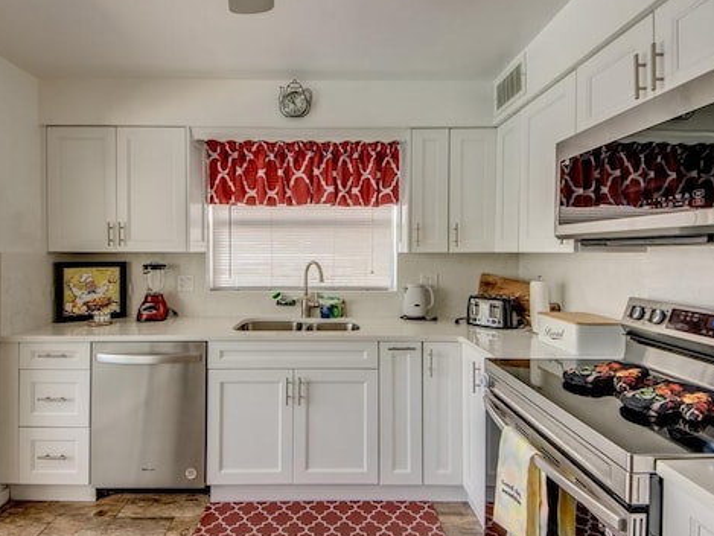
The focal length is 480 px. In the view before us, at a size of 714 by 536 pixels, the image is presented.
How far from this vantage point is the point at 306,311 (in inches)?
120

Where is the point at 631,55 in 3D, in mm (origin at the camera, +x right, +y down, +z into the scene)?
(910, -706, 1682)

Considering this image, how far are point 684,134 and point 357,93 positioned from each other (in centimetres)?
191

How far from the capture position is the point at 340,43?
2.39m

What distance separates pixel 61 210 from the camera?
111 inches

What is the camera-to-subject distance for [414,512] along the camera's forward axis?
8.01 feet

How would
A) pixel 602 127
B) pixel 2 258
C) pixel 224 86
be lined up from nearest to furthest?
1. pixel 602 127
2. pixel 2 258
3. pixel 224 86

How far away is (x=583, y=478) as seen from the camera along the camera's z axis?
1.14m

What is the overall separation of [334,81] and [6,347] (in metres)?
2.31

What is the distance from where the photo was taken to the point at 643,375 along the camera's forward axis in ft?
5.15

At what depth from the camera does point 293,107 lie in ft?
9.33

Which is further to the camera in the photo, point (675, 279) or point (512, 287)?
point (512, 287)

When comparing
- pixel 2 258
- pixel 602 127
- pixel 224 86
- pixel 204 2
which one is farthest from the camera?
pixel 224 86

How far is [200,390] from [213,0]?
181cm

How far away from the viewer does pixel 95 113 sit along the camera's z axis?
281cm

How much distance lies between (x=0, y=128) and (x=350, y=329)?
2.14 metres

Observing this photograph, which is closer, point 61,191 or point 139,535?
point 139,535

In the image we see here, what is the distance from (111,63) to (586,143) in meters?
2.39

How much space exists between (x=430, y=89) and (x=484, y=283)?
4.07 ft

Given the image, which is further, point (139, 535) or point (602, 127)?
point (139, 535)

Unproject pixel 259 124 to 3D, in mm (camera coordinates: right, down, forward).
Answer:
(-582, -851, 2871)

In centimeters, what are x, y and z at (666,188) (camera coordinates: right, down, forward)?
(86, -22, 139)

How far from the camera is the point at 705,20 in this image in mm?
1368
